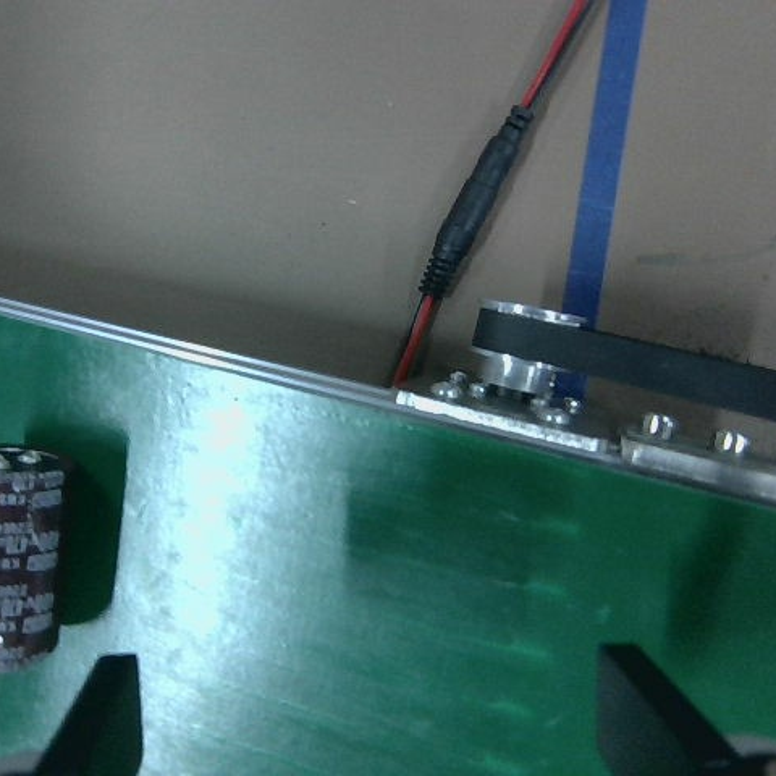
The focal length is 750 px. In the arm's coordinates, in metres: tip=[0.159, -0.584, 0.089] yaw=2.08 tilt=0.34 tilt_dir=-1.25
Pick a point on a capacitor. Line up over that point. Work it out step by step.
Capacitor: at (7, 489)
Spot straight below the gripper: (386, 631)
Offset right in the picture ≈ -0.088 m
Offset up in the picture ≈ 0.035 m
Picture right, in the arm's axes = (cos(yaw), sin(yaw)) = (cos(2.08), sin(2.08)) = (-0.487, 0.873)
Picture up, in the arm's axes = (-sin(yaw), cos(yaw)) = (-0.873, -0.487)
Move = offset right × picture right + offset up × picture up = -0.088 × (-0.487, 0.873) + 0.035 × (-0.873, -0.487) = (0.012, -0.094) m
New position = tip + move = (0.159, -0.584) + (0.012, -0.094) = (0.171, -0.678) m
Length of the move = √(0.012² + (-0.094)²) = 0.095 m
Lined up to begin with (within 0.02 m)? 0.095 ≥ 0.02, so no
